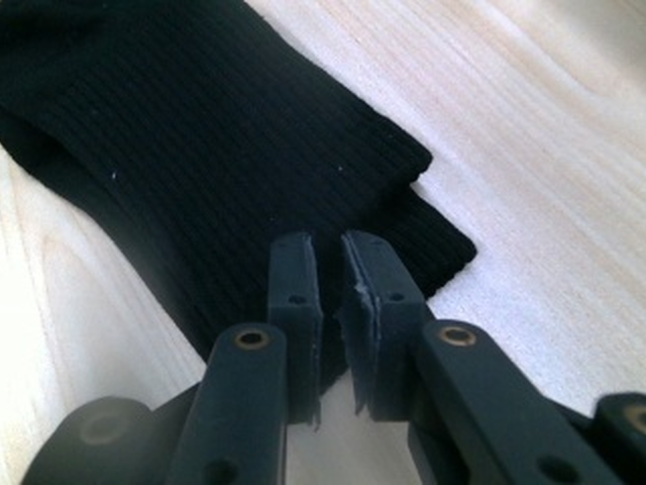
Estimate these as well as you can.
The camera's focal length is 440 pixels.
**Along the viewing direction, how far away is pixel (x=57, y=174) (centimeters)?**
13.3 cm from the camera.

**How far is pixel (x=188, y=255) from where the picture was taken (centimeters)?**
Depth: 10.4 cm.

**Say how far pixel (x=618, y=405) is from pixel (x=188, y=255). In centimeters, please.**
My estimate is 8.6 cm.

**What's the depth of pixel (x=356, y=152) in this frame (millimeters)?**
113 mm or so.

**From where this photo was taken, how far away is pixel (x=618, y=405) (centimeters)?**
Close to 5.9 cm.

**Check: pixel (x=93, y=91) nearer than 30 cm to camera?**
yes

